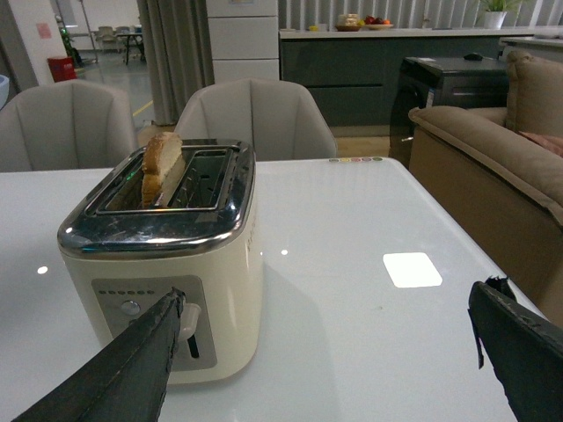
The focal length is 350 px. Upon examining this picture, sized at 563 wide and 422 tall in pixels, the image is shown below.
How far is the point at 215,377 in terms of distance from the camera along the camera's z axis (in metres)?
0.317

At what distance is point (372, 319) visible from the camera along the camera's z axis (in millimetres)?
435

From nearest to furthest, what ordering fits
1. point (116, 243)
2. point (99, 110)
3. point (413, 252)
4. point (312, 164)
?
point (116, 243) → point (413, 252) → point (312, 164) → point (99, 110)

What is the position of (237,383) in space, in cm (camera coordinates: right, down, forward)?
(-4.7, 17.5, 36.1)

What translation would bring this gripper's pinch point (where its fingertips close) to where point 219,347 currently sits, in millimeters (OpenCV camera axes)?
(-62, 91, 199)

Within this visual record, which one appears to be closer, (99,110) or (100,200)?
(100,200)

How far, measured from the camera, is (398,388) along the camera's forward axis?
0.356 m

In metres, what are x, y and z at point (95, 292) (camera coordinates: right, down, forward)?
(-0.140, 0.058, 0.261)

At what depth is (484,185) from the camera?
1212 mm

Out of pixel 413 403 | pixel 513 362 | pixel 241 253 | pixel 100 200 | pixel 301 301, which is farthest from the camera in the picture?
pixel 301 301

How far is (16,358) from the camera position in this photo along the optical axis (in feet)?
1.294

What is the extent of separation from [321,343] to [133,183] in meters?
0.272

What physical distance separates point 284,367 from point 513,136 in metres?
1.229

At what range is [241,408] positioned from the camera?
339 millimetres

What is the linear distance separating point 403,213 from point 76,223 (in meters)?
0.550

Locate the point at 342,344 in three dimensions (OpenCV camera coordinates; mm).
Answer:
(70, 150, 404)

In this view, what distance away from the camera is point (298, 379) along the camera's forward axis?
366 mm

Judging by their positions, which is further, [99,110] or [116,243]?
[99,110]

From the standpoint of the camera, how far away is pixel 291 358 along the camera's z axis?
1.275ft

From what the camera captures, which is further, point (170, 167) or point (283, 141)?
point (283, 141)

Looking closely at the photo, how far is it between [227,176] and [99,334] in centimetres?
18.0

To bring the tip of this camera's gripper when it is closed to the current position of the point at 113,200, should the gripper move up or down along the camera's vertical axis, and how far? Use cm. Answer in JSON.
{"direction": "up", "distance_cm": 3.5}

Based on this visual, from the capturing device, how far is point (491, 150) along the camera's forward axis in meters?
1.194

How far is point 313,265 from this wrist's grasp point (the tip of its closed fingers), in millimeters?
433

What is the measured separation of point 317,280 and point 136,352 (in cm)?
43.8

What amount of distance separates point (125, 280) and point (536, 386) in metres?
0.246

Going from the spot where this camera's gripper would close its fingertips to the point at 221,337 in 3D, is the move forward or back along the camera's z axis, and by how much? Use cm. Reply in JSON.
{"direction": "forward", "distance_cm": 19.4}
